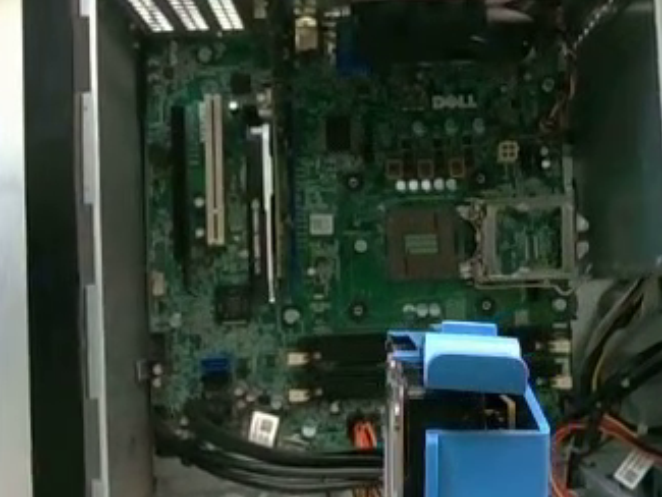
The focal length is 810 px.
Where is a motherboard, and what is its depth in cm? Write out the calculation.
Pixel: (339, 202)
Edges: (148, 241), (576, 232)
Apparent size = √((576 − 148)² + (241 − 232)²) = 428 px
Actual size ≈ 24.3 cm
Depth = focal length × actual size ÷ apparent size = 810 × 24.3 ÷ 428 = 46.0 cm
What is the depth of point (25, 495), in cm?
46.6
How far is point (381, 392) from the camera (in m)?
0.461
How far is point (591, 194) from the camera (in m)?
0.447
